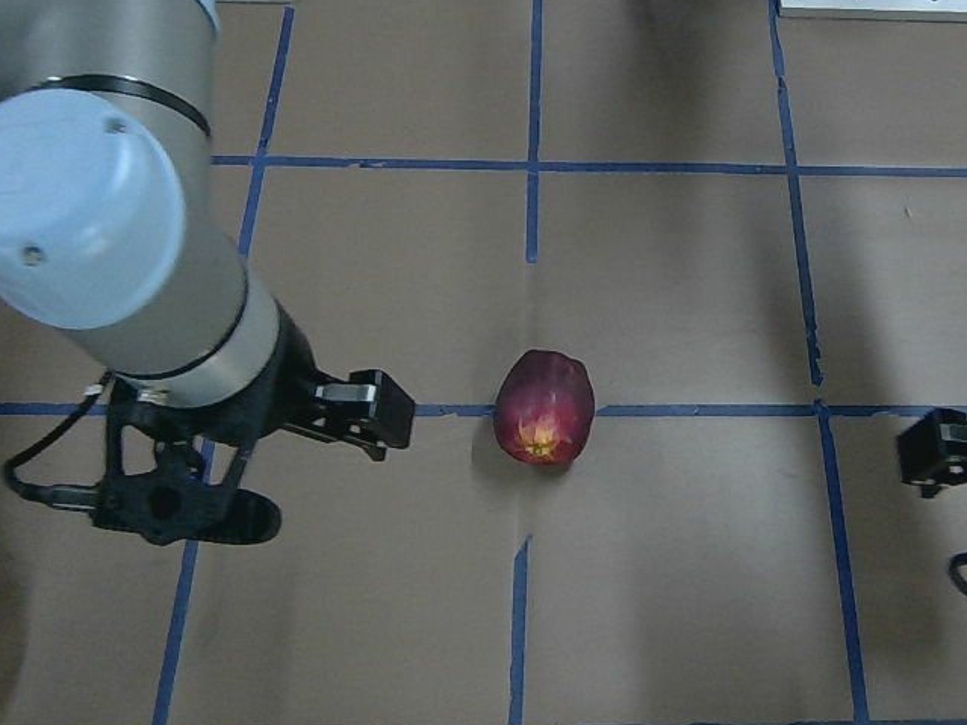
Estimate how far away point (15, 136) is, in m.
0.375
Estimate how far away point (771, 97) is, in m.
1.028
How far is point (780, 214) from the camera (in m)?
0.957
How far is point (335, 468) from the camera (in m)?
0.824
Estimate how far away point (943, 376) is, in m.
0.884
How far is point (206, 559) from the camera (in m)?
0.778
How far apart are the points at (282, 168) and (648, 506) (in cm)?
44.7
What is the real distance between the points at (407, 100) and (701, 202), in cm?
29.4
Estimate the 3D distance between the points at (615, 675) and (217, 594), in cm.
29.6
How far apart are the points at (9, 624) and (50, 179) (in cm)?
54.1
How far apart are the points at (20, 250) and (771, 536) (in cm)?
59.5
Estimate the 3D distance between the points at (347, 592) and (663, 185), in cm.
43.8
